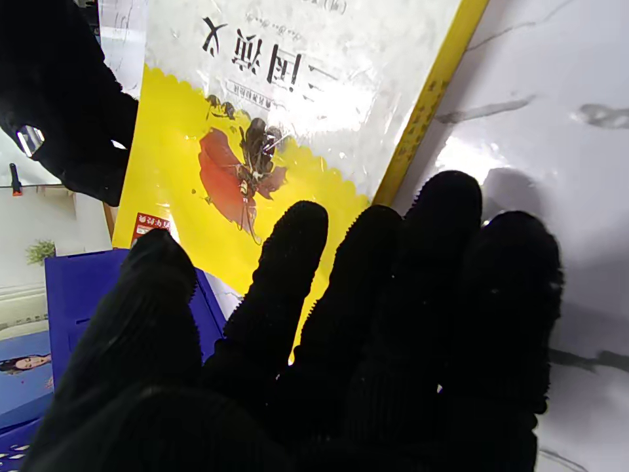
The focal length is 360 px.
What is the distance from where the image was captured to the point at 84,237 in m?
0.933

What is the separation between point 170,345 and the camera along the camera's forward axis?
2.49 inches

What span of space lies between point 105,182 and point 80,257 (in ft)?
0.433

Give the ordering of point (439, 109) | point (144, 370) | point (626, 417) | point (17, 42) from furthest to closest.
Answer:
point (17, 42) > point (439, 109) > point (626, 417) > point (144, 370)

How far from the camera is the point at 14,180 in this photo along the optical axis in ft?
3.283

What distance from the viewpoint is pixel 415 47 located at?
0.344 ft

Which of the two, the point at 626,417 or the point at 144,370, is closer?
the point at 144,370

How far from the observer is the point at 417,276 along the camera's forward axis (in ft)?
0.283

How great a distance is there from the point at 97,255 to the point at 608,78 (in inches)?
14.24

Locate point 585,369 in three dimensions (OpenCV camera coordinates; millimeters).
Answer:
(64, 32, 87)

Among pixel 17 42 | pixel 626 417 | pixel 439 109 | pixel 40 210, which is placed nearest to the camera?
pixel 626 417

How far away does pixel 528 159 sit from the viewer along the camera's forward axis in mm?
92

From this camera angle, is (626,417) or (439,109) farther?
(439,109)

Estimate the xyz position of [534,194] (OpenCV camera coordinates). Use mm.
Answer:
(54, -10, 92)

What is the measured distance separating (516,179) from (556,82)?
2.3cm

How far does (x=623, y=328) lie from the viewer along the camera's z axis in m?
0.080

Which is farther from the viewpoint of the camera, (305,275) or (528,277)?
(305,275)

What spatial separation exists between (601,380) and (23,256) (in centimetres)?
108.2

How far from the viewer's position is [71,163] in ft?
0.690

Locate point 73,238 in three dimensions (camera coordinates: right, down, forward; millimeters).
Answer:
(-649, 6, 921)

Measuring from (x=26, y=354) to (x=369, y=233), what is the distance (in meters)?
0.330

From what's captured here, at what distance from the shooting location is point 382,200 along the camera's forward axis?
0.129 meters
